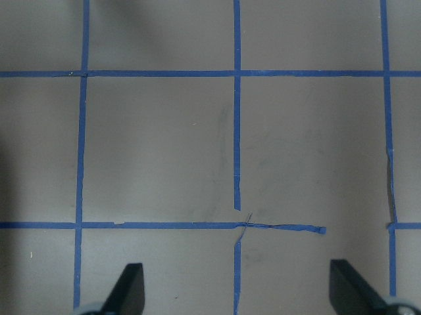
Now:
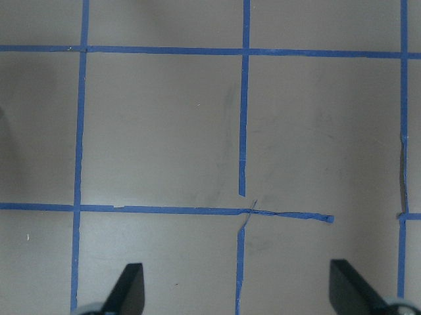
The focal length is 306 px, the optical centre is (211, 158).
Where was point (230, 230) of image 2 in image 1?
[227, 243]
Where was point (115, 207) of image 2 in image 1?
[115, 223]
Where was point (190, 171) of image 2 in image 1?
[187, 187]
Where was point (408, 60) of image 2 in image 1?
[391, 78]
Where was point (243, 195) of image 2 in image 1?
[239, 209]
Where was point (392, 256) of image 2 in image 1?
[383, 265]
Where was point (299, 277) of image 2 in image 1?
[295, 288]
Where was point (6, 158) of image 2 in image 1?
[10, 179]
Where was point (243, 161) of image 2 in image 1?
[237, 176]
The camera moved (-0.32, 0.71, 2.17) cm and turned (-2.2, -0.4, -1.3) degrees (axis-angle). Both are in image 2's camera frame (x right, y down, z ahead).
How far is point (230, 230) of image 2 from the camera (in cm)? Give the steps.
Match in image 1: (227, 243)
Lens distortion: small
With the camera's turn undone = (227, 243) rotated by (2.2, 0.4, 1.3) degrees = (227, 231)
Shift in x = 227 - 230 = -3 px, too small to triangulate
Depth: about 45.3 cm
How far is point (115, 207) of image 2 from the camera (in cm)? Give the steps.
Match in image 1: (115, 223)
Lens distortion: small
With the camera's turn undone = (115, 223) rotated by (2.2, 0.4, 1.3) degrees = (117, 209)
Shift in x = 117 - 115 = 2 px, too small to triangulate
Depth: about 45.5 cm
